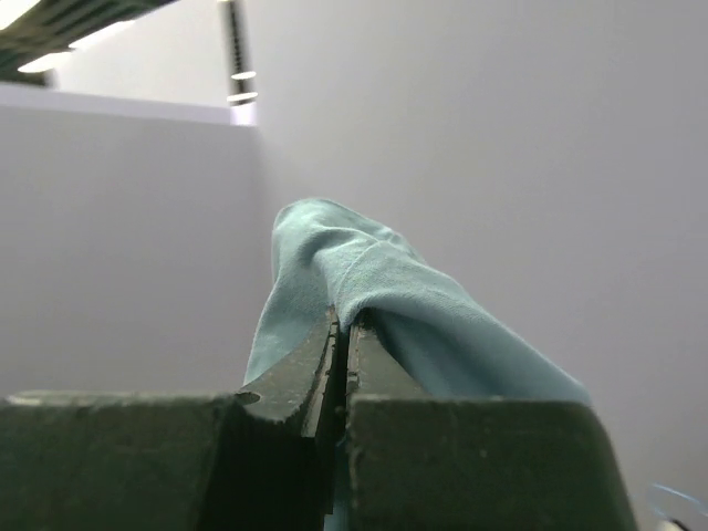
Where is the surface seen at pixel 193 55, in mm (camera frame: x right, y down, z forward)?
(-395, -482, 1001)

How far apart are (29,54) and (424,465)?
9.910 feet

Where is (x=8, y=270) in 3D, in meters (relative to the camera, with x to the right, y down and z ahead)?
(-0.587, 0.011, 0.712)

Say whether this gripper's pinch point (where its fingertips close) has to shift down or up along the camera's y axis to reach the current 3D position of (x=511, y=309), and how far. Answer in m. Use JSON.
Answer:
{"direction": "down", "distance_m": 0.048}

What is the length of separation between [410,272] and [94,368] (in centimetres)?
85.8

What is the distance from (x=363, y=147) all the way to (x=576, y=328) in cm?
44.2

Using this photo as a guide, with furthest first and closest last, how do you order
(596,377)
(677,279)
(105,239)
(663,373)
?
1. (105,239)
2. (596,377)
3. (663,373)
4. (677,279)

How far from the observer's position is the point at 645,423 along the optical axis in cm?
56.3

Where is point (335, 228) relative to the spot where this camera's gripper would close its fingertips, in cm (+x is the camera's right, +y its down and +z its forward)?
(-0.5, -3.2, 1.2)

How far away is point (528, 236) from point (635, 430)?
29.4 centimetres

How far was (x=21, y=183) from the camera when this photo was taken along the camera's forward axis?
714mm

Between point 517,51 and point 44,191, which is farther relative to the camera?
point 44,191

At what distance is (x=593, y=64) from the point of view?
50.2 centimetres

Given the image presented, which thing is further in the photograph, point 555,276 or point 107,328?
point 107,328

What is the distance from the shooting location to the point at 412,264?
143mm

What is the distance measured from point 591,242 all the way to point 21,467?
0.600 meters

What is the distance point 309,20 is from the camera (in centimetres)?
78.4

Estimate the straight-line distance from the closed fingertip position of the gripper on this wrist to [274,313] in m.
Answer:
0.032

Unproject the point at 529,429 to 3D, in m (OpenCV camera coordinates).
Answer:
(0.012, 0.012, 0.032)

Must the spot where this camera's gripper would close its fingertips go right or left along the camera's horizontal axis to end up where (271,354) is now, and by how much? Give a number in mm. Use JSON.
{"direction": "left", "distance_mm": 28}

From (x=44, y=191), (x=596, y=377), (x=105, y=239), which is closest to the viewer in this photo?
(x=596, y=377)

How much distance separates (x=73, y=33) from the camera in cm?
200.8

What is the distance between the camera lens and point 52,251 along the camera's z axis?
29.48 inches

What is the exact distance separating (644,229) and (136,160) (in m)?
0.848

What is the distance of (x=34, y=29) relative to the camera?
6.690 feet

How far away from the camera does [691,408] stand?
1.742ft

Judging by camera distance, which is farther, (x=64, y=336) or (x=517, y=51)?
(x=64, y=336)
